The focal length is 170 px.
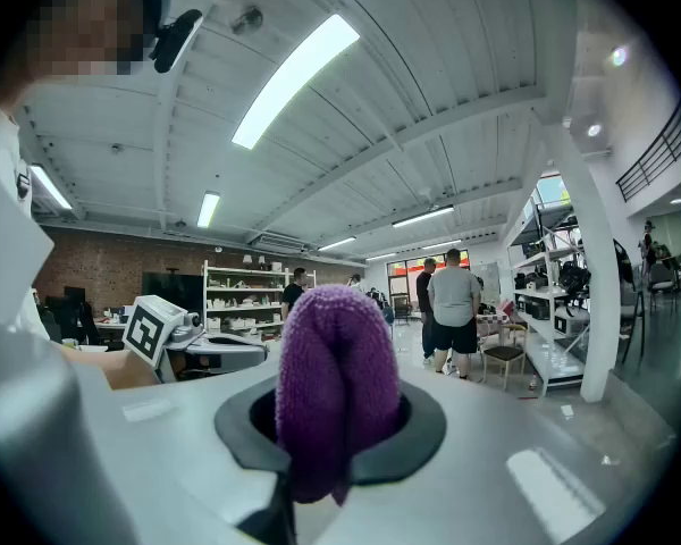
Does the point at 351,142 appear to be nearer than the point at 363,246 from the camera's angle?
Yes

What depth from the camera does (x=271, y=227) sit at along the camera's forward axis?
12.264 ft

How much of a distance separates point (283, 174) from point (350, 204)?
4.613 ft

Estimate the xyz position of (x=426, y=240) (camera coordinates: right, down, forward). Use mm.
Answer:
(2511, -941, 4706)

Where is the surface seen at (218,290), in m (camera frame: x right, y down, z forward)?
(-2.485, 0.365, 3.030)

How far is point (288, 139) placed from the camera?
1546mm

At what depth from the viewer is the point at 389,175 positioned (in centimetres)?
231.3

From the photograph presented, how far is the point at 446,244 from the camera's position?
16.101 ft

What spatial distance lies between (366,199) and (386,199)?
0.391 metres

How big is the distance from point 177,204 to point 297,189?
219.5 centimetres

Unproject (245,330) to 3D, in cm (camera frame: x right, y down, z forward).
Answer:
(-207.1, 129.3, 335.6)

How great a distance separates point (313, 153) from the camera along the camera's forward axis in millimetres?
1816

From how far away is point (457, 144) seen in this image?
1.607 m

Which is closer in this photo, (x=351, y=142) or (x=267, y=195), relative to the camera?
(x=351, y=142)

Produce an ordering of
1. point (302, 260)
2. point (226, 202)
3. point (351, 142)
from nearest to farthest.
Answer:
point (351, 142) → point (226, 202) → point (302, 260)

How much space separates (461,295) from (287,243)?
12.684 ft

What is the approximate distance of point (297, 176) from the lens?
7.174 feet

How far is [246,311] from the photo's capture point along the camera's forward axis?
3737 millimetres

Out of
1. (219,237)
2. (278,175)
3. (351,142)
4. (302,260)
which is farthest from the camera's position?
(302,260)

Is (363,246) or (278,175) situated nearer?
(278,175)

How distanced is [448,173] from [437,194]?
638mm

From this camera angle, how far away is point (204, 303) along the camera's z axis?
9.154ft

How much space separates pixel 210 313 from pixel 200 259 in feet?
4.128
